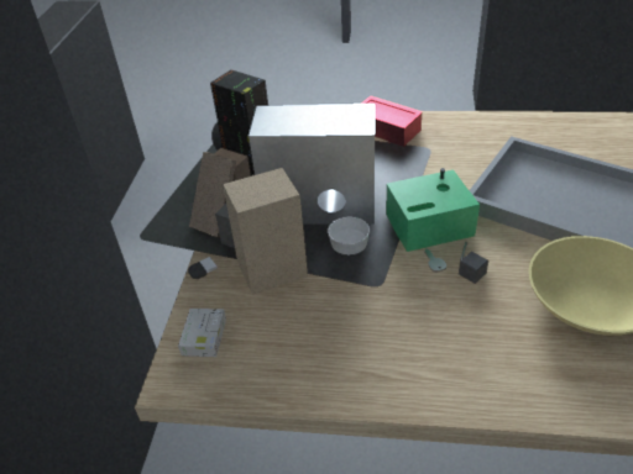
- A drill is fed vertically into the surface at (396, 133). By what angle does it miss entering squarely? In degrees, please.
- about 90 deg
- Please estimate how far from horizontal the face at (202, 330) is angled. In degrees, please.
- about 0 deg
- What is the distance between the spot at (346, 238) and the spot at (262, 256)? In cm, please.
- about 14.6 cm
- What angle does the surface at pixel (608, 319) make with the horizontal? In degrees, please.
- about 2 deg
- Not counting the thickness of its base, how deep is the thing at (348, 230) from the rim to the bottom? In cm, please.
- about 1.9 cm
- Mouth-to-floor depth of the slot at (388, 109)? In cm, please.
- about 0.3 cm
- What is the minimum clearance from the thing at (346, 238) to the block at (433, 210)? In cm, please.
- about 3.9 cm
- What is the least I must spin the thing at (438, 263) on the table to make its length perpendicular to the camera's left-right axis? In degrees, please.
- about 16 deg
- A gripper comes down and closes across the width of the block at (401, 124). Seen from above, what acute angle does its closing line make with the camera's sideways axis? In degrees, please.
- about 50 deg
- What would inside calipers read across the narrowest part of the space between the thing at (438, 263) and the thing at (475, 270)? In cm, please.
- about 1.8 cm
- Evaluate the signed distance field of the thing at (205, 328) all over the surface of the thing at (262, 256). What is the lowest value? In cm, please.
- about 4.8 cm
